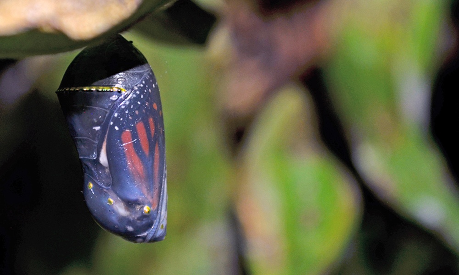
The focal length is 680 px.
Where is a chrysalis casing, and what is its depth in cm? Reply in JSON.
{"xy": [118, 138], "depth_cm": 8.7}
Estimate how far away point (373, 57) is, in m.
0.11
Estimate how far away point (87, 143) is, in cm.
8.8
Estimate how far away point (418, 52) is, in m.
0.11
